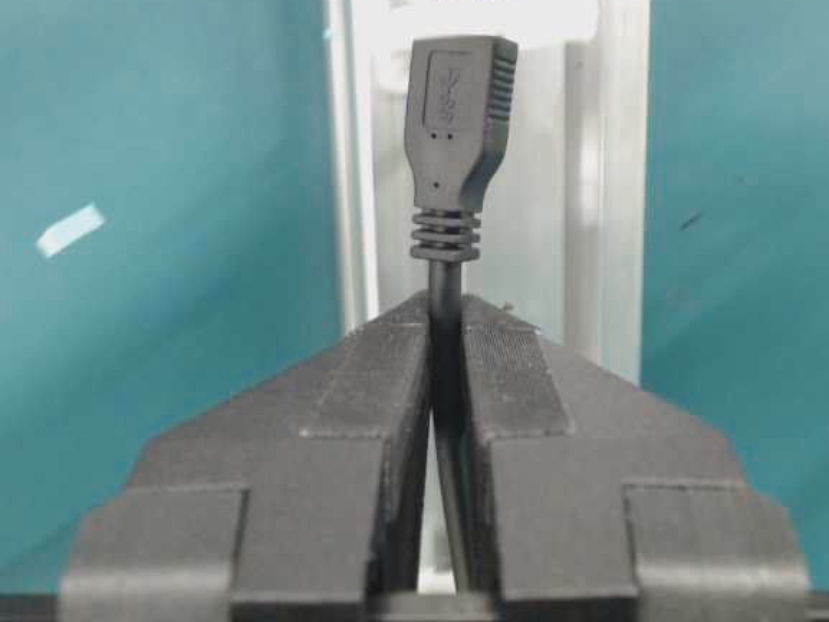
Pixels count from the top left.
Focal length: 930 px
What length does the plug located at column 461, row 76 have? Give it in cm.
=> Roughly 3.1 cm.
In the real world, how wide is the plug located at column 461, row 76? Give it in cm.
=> That'd be about 1.4 cm.
